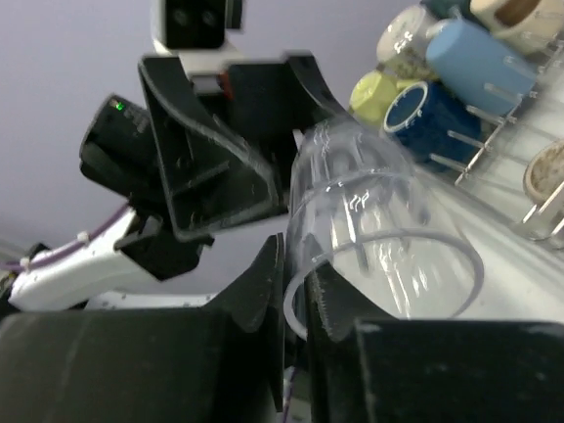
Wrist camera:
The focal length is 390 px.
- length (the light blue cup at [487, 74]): 11.6 centimetres
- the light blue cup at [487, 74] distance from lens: 41.0 centimetres
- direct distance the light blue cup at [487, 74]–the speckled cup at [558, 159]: 13.9 centimetres
